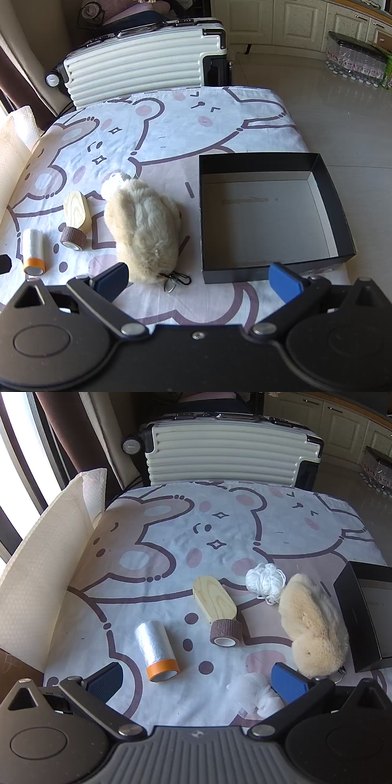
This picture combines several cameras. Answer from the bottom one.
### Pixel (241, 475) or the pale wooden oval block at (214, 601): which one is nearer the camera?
the pale wooden oval block at (214, 601)

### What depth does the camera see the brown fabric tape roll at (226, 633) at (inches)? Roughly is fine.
roughly 11 inches

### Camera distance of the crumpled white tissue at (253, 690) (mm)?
roughly 250 millimetres

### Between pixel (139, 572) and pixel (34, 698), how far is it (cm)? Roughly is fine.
roughly 36 centimetres

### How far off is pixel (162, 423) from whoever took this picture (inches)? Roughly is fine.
roughly 19 inches

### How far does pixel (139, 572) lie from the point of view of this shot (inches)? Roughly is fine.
roughly 16 inches

